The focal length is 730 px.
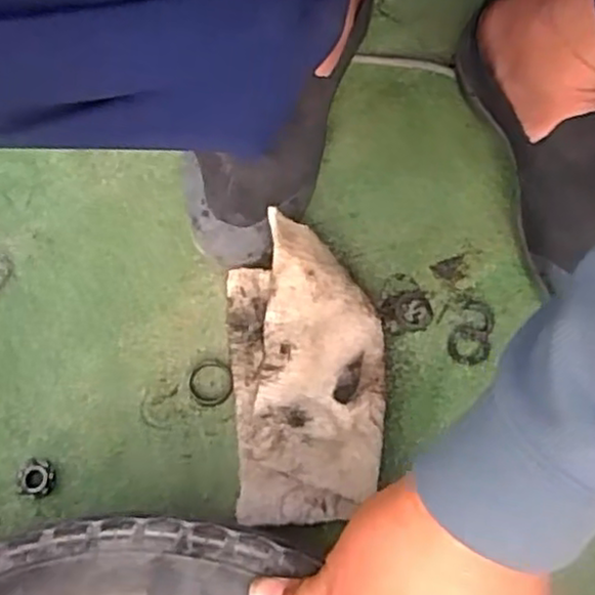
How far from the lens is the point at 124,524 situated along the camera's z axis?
0.400 m

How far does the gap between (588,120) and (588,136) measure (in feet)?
0.036

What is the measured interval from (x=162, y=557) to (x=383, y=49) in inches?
17.63

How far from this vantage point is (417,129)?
581 millimetres

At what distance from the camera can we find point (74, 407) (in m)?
0.520

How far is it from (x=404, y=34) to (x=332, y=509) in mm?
407

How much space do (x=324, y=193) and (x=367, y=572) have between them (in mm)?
328

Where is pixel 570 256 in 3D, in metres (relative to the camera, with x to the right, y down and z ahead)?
(0.182, -0.028, 0.491)

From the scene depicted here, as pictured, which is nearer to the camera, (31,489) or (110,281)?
(31,489)

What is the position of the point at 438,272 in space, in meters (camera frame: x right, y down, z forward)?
(0.105, -0.019, 0.547)

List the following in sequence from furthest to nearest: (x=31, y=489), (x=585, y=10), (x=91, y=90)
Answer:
(x=31, y=489) → (x=585, y=10) → (x=91, y=90)

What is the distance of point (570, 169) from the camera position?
486mm

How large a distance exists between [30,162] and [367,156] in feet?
0.893

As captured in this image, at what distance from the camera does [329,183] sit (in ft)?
1.870

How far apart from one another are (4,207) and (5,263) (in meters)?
0.050

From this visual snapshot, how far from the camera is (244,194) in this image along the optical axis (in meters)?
0.535

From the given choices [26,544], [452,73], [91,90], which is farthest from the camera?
[452,73]

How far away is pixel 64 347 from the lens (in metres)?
0.536

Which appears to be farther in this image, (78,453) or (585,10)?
(78,453)

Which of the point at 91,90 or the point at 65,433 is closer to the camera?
the point at 91,90

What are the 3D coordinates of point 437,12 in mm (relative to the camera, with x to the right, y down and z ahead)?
(122, -249, 629)

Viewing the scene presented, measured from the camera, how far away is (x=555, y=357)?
0.249 meters

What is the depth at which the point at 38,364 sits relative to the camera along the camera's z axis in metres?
0.531
